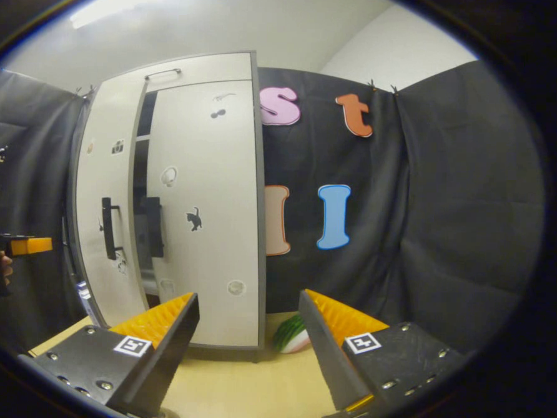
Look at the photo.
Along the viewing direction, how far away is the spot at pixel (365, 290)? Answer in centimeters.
about 95.1 centimeters

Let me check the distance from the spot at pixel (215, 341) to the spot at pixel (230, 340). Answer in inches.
about 1.8 inches

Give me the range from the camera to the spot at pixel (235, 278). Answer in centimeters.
about 45.5 centimeters

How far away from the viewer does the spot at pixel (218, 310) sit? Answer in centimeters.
about 45.3 centimeters

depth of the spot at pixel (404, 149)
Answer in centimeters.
about 88.5 centimeters

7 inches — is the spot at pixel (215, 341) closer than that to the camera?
no

